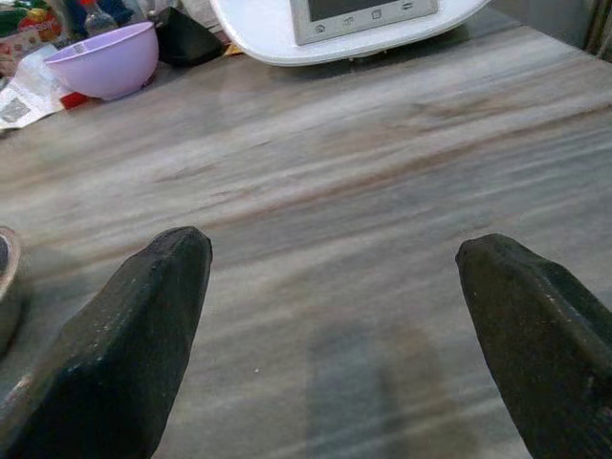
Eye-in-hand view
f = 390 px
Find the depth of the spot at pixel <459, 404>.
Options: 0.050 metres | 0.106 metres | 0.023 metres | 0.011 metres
0.106 metres
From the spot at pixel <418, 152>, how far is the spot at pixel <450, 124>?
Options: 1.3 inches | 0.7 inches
1.3 inches
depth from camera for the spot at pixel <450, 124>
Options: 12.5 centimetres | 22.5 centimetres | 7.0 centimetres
22.5 centimetres
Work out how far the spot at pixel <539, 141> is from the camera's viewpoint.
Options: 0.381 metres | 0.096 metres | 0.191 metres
0.191 metres
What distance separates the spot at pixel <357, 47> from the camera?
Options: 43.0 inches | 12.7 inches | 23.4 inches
12.7 inches
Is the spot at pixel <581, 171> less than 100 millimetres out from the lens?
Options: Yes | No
No
